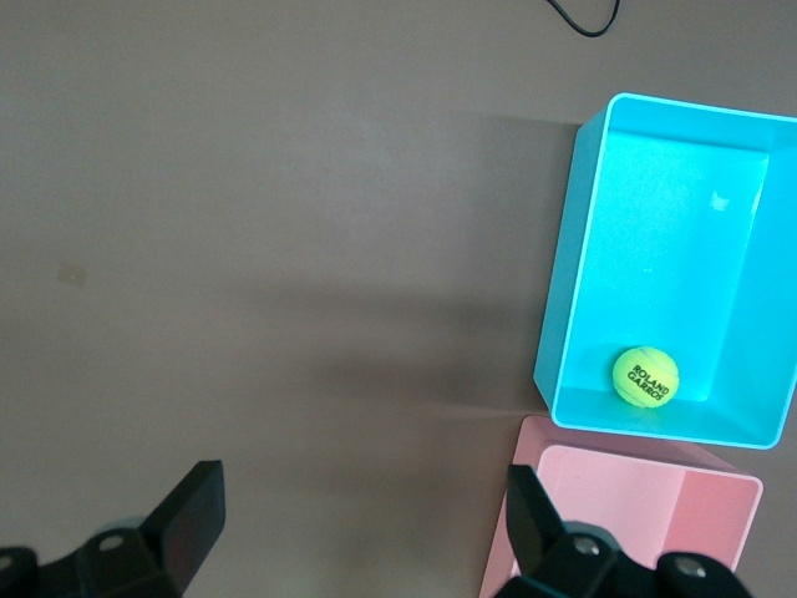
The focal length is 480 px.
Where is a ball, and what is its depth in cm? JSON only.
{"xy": [645, 376], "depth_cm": 53.1}
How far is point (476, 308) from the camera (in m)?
0.565
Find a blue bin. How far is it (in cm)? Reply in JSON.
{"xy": [567, 310], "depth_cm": 48.2}
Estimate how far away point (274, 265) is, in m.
0.552
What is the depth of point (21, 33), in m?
0.508
